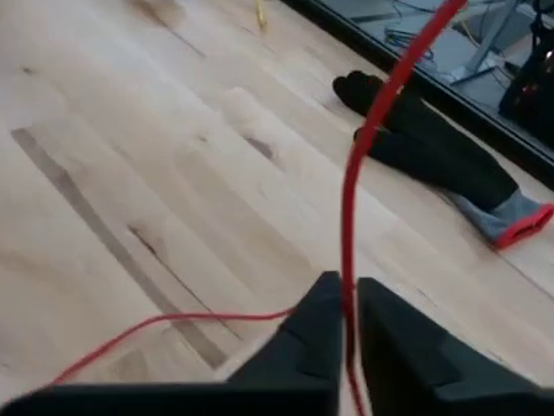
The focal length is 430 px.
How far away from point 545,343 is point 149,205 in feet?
0.865

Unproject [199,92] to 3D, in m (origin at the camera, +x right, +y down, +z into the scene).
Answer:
(-0.061, -0.093, 0.356)

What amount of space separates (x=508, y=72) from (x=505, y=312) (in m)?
2.969

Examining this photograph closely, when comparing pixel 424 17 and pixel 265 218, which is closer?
pixel 265 218

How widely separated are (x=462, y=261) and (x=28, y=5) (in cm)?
40.7

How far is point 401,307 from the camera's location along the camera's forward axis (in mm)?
83

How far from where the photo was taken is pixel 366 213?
30.5 cm

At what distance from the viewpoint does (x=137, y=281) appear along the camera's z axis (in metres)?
0.227

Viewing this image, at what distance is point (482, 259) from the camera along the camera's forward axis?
0.302 m

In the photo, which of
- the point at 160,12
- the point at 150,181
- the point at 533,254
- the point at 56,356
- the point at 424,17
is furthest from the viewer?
the point at 424,17

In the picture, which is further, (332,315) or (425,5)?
(425,5)

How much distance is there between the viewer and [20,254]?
222 millimetres

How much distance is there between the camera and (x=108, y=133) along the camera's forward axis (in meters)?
0.297

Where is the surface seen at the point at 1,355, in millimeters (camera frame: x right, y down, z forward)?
(-115, 62, 188)

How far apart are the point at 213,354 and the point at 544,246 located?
0.278m

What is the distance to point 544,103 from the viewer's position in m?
2.141

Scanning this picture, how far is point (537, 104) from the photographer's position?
2.166 metres
